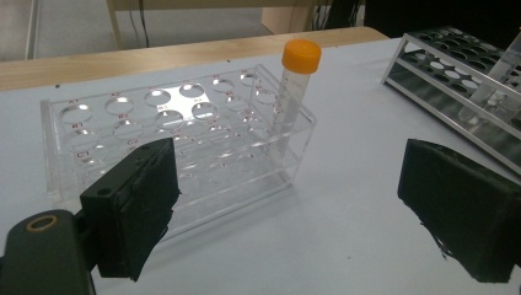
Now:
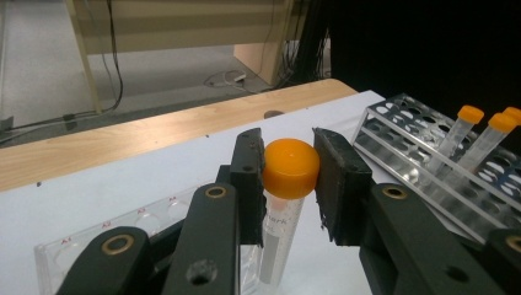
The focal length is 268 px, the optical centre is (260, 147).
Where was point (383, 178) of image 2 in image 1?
[417, 114]
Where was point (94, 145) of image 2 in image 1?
[113, 64]
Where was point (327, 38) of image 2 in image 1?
[361, 5]
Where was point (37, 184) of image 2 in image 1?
[56, 86]
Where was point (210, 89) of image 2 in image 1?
hidden
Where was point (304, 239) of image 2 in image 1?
[325, 157]
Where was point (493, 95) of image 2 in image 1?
out of view
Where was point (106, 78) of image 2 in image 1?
[133, 39]
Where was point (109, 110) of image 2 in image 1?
hidden
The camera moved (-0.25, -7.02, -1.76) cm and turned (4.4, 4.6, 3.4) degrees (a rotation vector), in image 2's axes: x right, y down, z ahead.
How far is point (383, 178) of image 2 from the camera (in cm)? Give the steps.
Match in image 1: (417, 114)
Lens distortion: small
Corrected for the turn = (417, 114) rotated by (-4.4, -4.6, -3.4) degrees = (387, 128)
Shift in y = 128 - 178 = -50 px
Pixels from centre = 128 - 147 = -19 px
Depth = (focal length × move down - pixels from centre × move ahead) / shift = (268 × (-7.02) - (-19) × (-1.76)) / (-50) = (-1881.36 - 33.44) / (-50) = -1914.8 / (-50) = 38.3 cm
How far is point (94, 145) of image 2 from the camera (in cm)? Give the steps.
Match in image 1: (113, 64)
Lens distortion: small
Corrected for the turn = (113, 64) rotated by (-4.4, -4.6, -3.4) degrees = (83, 92)
Shift in y = 92 - 145 = -53 px
Pixels from centre = 92 - 147 = -55 px
Depth = (focal length × move down - pixels from centre × move ahead) / shift = (268 × (-7.02) - (-55) × (-1.76)) / (-53) = (-1881.36 - 96.8) / (-53) = -1978.16 / (-53) = 37.3 cm
